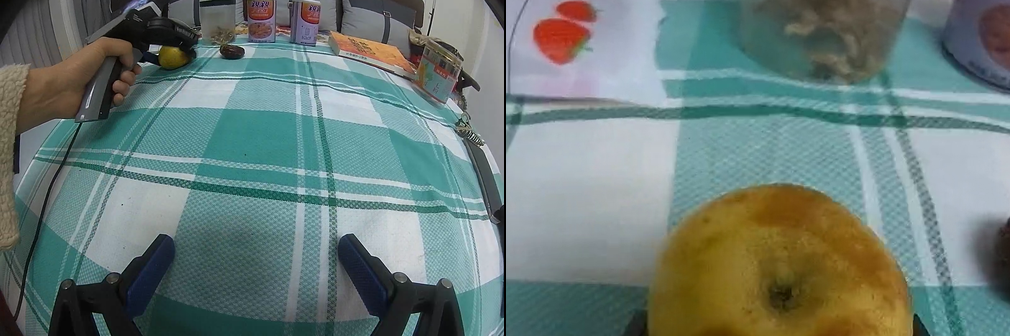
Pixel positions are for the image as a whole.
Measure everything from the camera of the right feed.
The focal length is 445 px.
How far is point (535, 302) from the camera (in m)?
0.129
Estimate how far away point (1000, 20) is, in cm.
18.6
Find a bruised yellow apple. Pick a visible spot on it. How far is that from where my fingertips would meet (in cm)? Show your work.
Where the fingertips would meet: pixel (774, 322), depth ≈ 13.1 cm
Bruised yellow apple: pixel (781, 328), depth ≈ 8.2 cm
Forward = object depth − fingertip depth = 8.2 − 13.1 = -4.9 cm
Right of the fingertips ≈ 0.1 cm
Down from the fingertips ≈ -1.2 cm
Straight-line distance = √(forward² + right² + down²) = √((-4.9)² + 0.1² + (-1.2)²) = 5.0 cm
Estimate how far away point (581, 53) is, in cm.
17.4
